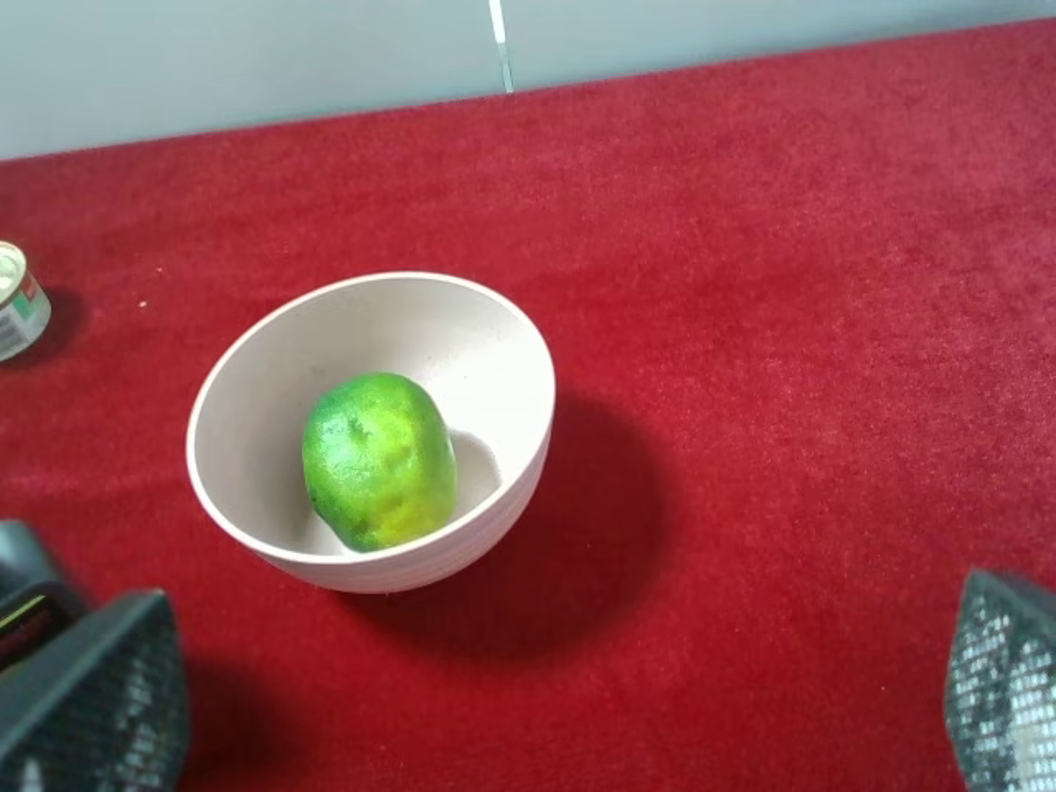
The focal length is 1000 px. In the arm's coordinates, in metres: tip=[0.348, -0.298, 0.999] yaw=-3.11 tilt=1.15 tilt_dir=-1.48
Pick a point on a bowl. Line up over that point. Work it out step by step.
Bowl: at (495, 330)
Where the gripper would land: below the picture
Gap right in the picture ≈ -0.033 m
Gap up in the picture ≈ 0.263 m
Picture right, in the arm's axes = (cos(yaw), sin(yaw)) = (cos(-3.11), sin(-3.11)) = (-1.000, -0.032)
Picture up, in the arm's axes = (-sin(yaw), cos(yaw)) = (0.032, -1.000)
Move = gap right × picture right + gap up × picture up = -0.033 × (-1.000, -0.032) + 0.263 × (0.032, -1.000) = (0.041, -0.262) m
New position = tip + move = (0.348, -0.298) + (0.041, -0.262) = (0.389, -0.560) m
Distance to move = √(0.041² + (-0.262)²) = 0.265 m
Lined up already (within 0.02 m)? 0.265 ≥ 0.02, so no
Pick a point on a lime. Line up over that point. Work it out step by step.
Lime: at (378, 461)
Where the gripper would land: below the picture
Gap right in the picture ≈ -0.080 m
Gap up in the picture ≈ 0.196 m
Picture right, in the arm's axes = (cos(yaw), sin(yaw)) = (cos(-3.11), sin(-3.11)) = (-1.000, -0.032)
Picture up, in the arm's axes = (-sin(yaw), cos(yaw)) = (0.032, -1.000)
Move = gap right × picture right + gap up × picture up = -0.080 × (-1.000, -0.032) + 0.196 × (0.032, -1.000) = (0.086, -0.193) m
New position = tip + move = (0.348, -0.298) + (0.086, -0.193) = (0.434, -0.491) m
Distance to move = √(0.086² + (-0.193)²) = 0.211 m
Lined up already (within 0.02 m)? 0.211 ≥ 0.02, so no
